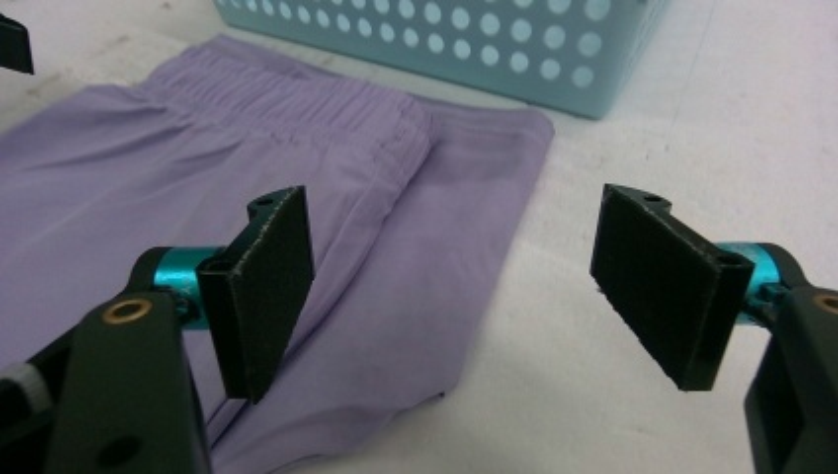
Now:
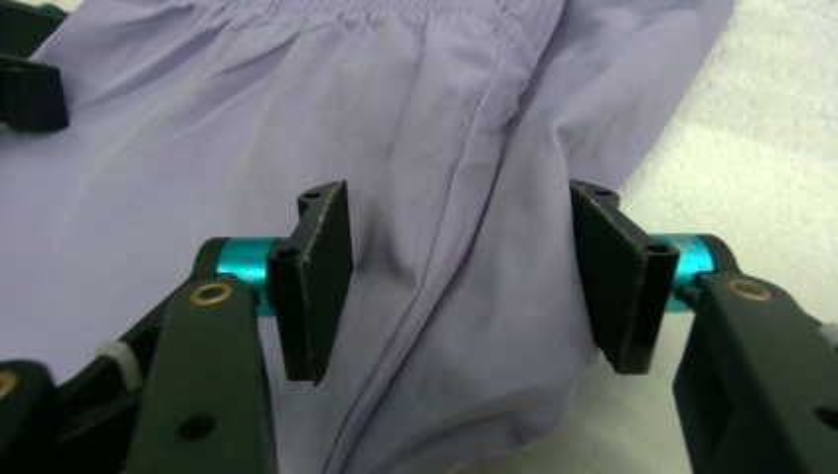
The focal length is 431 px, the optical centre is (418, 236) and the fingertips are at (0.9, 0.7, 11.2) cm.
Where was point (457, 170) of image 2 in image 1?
[332, 246]
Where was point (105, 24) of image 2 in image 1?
[90, 109]
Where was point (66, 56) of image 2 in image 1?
[47, 126]
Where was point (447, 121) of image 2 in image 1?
[330, 212]
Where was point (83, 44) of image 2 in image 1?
[66, 120]
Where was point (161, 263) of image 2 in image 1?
[93, 301]
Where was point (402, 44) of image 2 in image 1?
[309, 159]
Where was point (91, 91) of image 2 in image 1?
[59, 155]
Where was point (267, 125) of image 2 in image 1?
[202, 206]
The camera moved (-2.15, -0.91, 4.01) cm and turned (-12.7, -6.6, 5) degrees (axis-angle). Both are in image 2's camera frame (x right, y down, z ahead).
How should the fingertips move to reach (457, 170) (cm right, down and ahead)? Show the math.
Same point in image 1: (332, 246)
Lens distortion: small
Without the rotation = (332, 246) rotated by (12.7, 6.6, -5) degrees = (379, 155)
Parallax in x = 379 - 457 = -78 px
Pixels from centre = 379 - 418 = -39 px
Depth = (focal length * move right - pixels from centre * move ahead) / parallax = (431 * (-2.15) - (-39) * 4.01) / (-78) = (-926.65 - (-156.39)) / (-78) = -770.26 / (-78) = 9.9 cm
Right of the camera = (x - centre x) * depth / focal length = (457 - 418) * 9.9 / 431 = 0.9 cm
Down from the camera = (y - centre y) * depth / focal length = (170 - 236) * 9.9 / 431 = -1.5 cm
From the fingertips = (right, down, depth) - fingertips = (0.9, -1.5, 9.9) - (0.9, 0.7, 11.2) = (0.0, -2.2, -1.3) cm
Between the fingers? no
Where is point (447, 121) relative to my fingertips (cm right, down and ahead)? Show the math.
Same point in image 1: (330, 212)
Lens distortion: small
Without the rotation = (330, 212) rotated by (12.7, 6.6, -5) degrees = (373, 121)
Parallax in x = 373 - 447 = -74 px
Pixels from centre = 373 - 418 = -45 px
Depth = (focal length * move right - pixels from centre * move ahead) / parallax = (431 * (-2.15) - (-45) * 4.01) / (-74) = (-926.65 - (-180.45)) / (-74) = -746.2 / (-74) = 10.1 cm
Right of the camera = (x - centre x) * depth / focal length = (447 - 418) * 10.1 / 431 = 0.7 cm
Down from the camera = (y - centre y) * depth / focal length = (121 - 236) * 10.1 / 431 = -2.7 cm
From the fingertips = (right, down, depth) - fingertips = (0.7, -2.7, 10.1) - (0.9, 0.7, 11.2) = (-0.2, -3.4, -1.1) cm
Between the fingers? no
